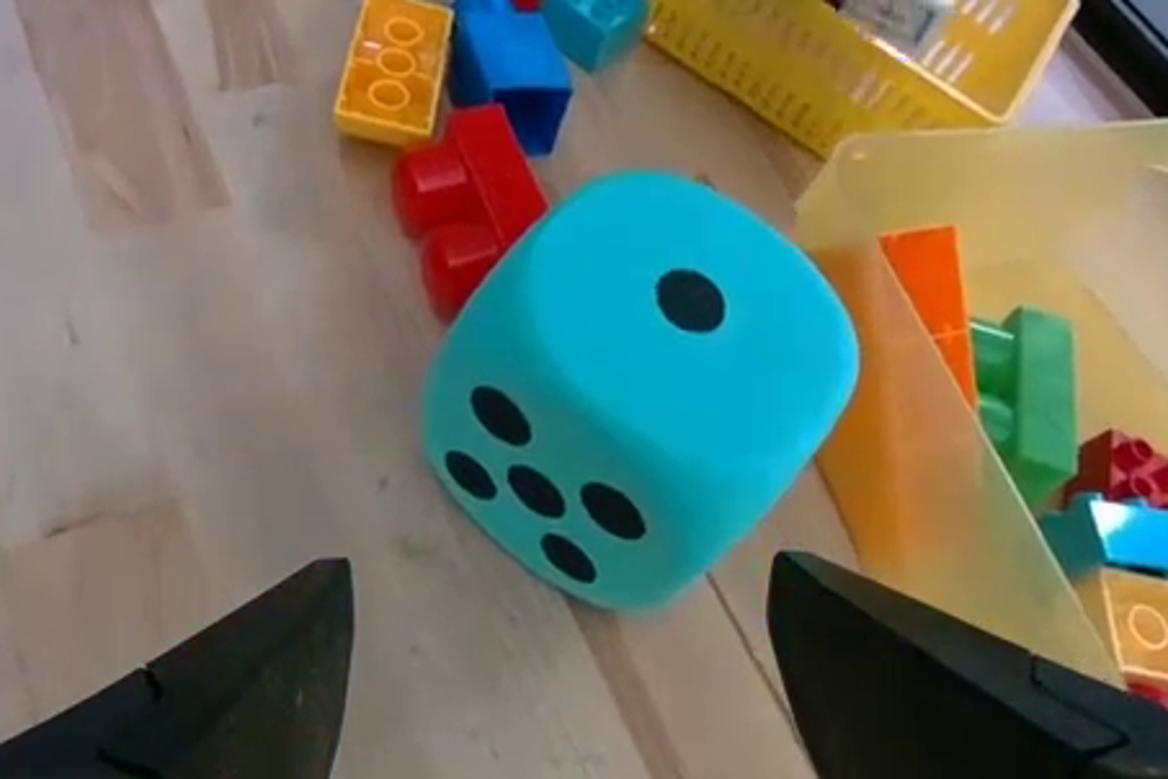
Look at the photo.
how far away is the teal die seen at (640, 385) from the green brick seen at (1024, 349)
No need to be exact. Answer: 175 mm
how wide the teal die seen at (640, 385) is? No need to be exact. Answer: 77 mm
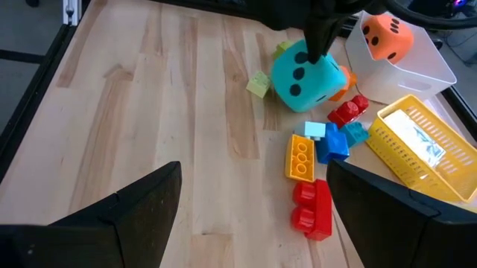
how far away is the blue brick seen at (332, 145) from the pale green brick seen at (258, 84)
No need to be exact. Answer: 143 mm
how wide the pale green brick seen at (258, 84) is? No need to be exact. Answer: 31 mm
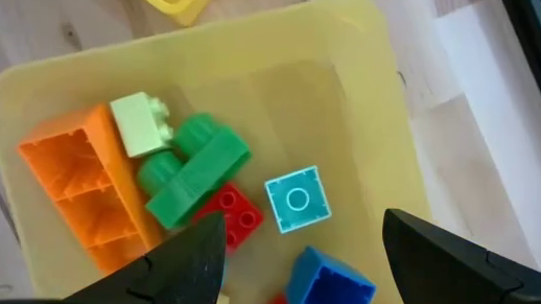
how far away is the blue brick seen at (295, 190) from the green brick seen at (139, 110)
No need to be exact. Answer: 97 mm
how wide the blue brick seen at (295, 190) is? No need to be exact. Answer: 30 mm
